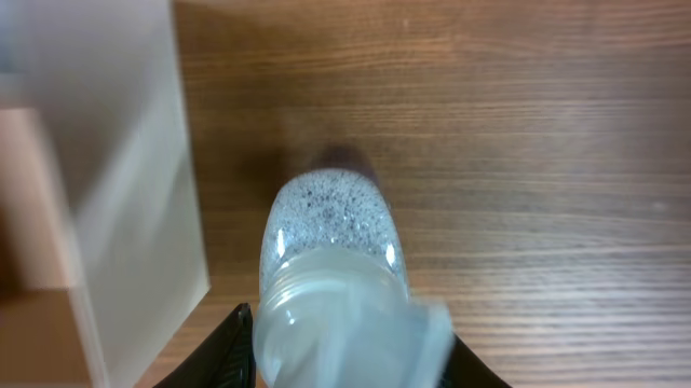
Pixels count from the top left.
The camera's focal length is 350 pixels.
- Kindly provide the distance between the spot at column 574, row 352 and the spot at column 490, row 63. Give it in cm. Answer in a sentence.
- Measured in 3D, the distance from the spot at column 574, row 352 to the spot at column 490, row 63 is 20.9 cm.
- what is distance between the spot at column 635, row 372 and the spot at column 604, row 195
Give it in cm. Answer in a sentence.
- The vector from the spot at column 635, row 372 to the spot at column 604, row 195 has a length of 13.7 cm.
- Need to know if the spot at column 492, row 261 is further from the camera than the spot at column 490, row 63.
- yes
